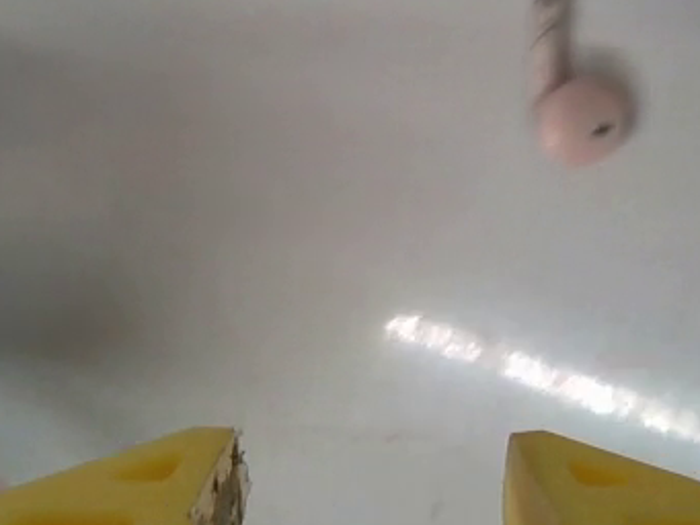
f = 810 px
When you look at this photo, can you tell me which of the two, the spot at pixel (464,298) or the spot at pixel (581,165), is positioned farther away from the camera that took it?
A) the spot at pixel (464,298)
B) the spot at pixel (581,165)
A)
When you look at this photo, can you tell me which of the two, the spot at pixel (694,497) or the spot at pixel (337,421), is positioned farther away from the camera that took it?
A) the spot at pixel (337,421)
B) the spot at pixel (694,497)
A)
How much distance separates the camera from the spot at pixel (89,255)?
A) 10.1 cm
B) 15.8 cm
C) 24.6 cm
C)
Estimate how far the spot at pixel (89,255) lies from the spot at pixel (694,497) in the physical scene.
A) 35.3 cm
B) 11.9 cm
C) 20.5 cm
C)
